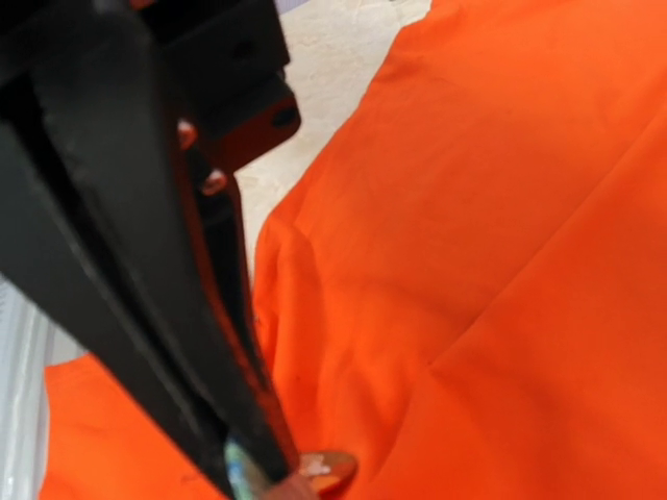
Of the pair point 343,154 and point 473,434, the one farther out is point 343,154.
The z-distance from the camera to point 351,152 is 13.5 inches.
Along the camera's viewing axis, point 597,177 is 9.7 inches out.
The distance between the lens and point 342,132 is 14.2 inches.
